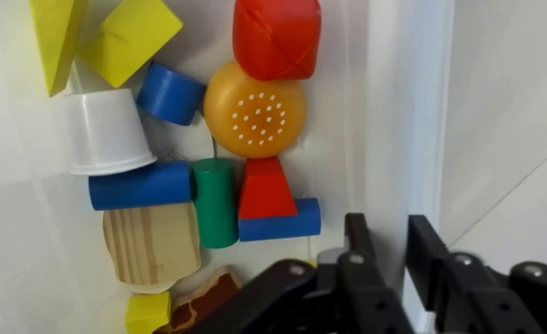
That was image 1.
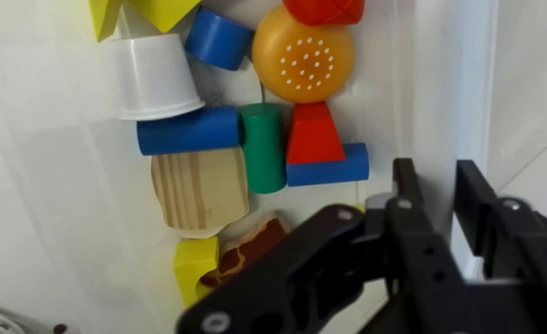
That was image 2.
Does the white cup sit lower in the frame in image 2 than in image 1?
no
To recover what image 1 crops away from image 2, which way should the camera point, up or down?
down
